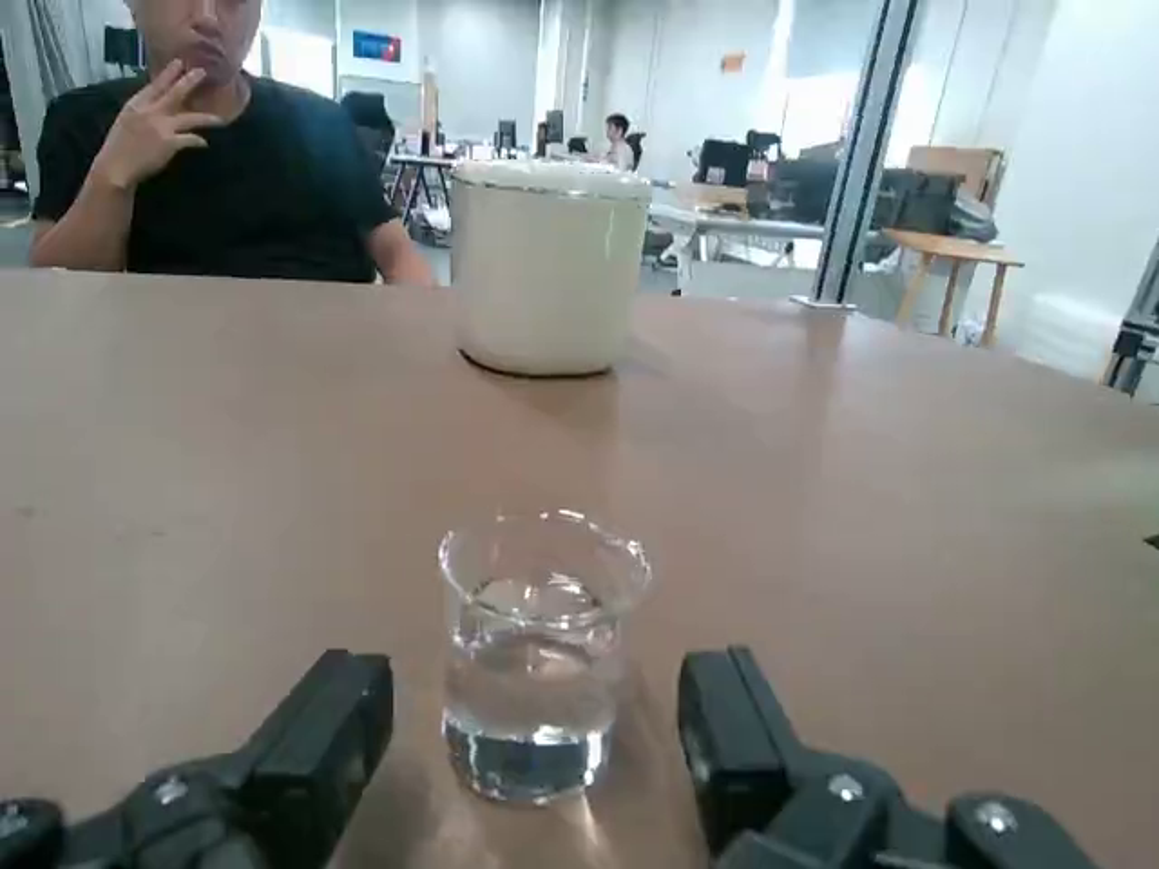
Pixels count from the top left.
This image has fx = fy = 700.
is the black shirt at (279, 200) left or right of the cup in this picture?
Left.
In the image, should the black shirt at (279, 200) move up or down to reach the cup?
Down.
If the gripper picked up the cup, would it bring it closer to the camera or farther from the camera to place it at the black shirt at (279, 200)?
Farther.
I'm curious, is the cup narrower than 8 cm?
Yep.
